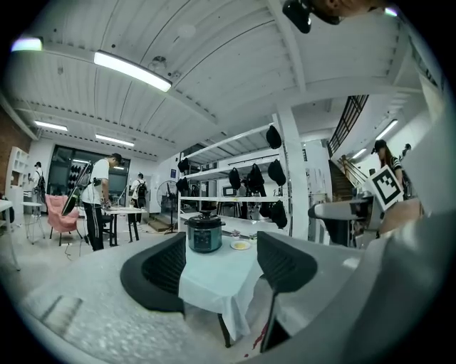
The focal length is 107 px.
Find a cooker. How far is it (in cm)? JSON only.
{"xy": [205, 235], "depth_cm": 63.9}
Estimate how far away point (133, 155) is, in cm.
379.4
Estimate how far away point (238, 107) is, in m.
2.066
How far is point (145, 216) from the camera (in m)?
3.659
